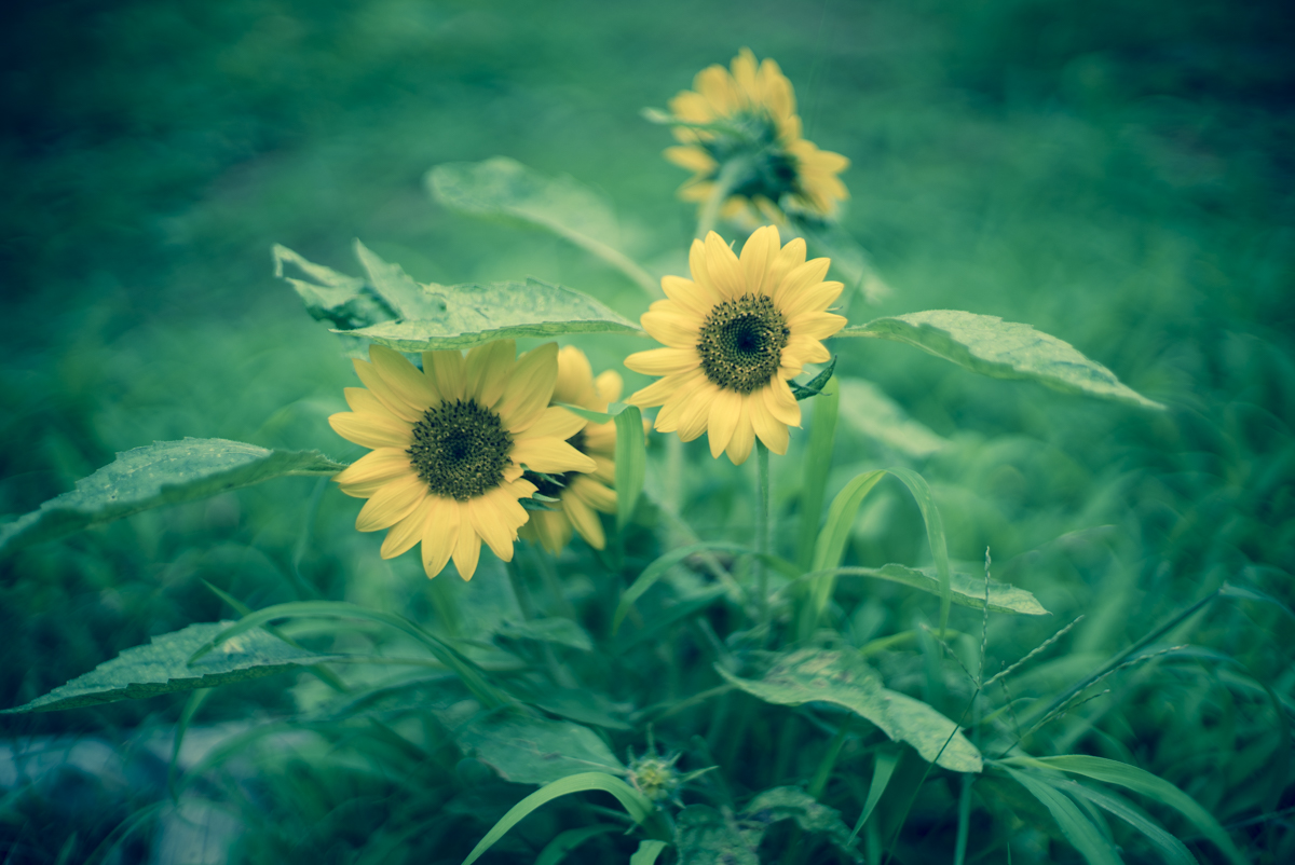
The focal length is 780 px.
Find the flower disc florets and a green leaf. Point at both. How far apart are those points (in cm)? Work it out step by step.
Flower disc florets: pixel (460, 450), depth ≈ 31.2 cm
Green leaf: pixel (999, 351), depth ≈ 25.3 cm
Gap across the image ≈ 19.1 cm
Depth gap = 31.2 - 25.3 = 5.9 cm
Straight-line distance = √(gap across the image² + depth gap²) = √(19.1² + 5.9²) = 20.0 cm
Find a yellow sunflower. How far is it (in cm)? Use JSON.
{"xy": [453, 447], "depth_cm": 31.2}
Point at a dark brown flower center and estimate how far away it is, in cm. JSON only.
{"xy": [744, 343], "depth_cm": 30.1}
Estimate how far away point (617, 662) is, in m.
0.366
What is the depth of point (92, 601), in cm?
46.1
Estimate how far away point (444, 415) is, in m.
0.314
